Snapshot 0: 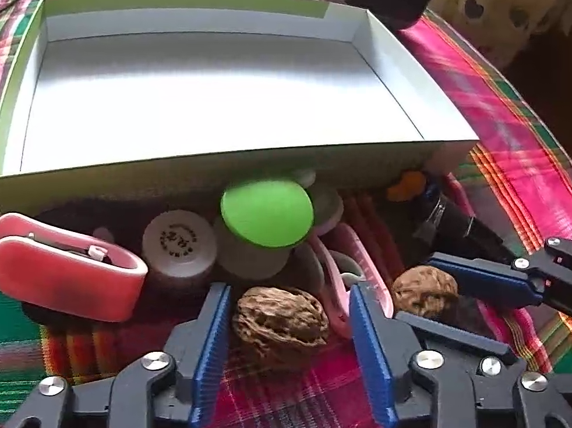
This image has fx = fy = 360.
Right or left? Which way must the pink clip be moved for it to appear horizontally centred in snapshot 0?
right
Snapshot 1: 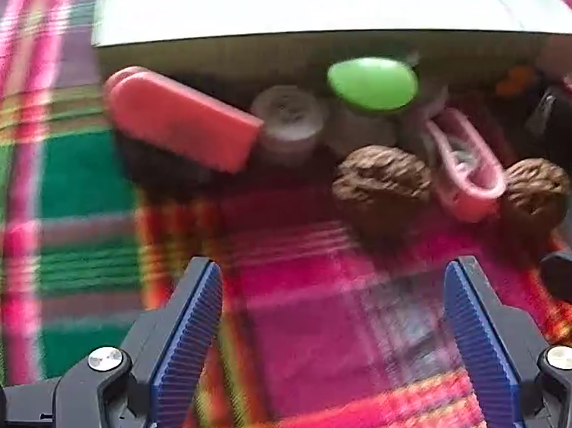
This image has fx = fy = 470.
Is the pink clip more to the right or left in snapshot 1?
right
